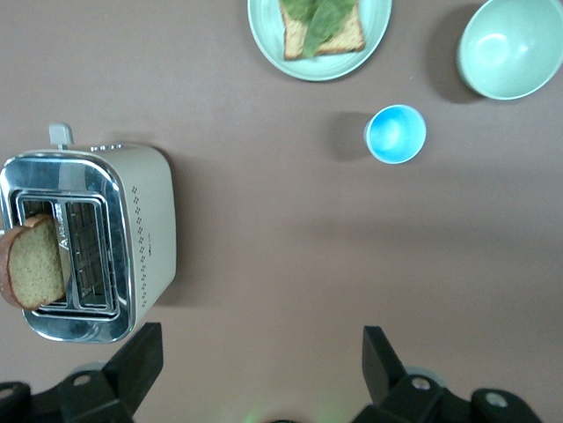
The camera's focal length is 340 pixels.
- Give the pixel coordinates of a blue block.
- I can't see the blue block here.
